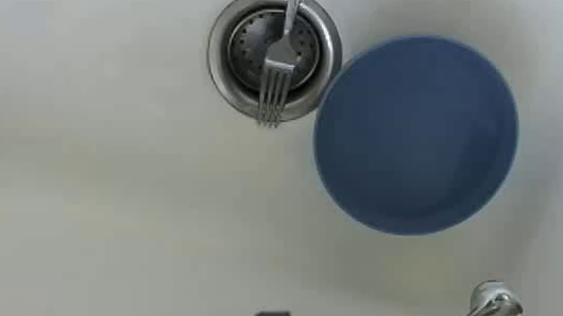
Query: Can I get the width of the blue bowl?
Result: Roughly 6.7 inches.
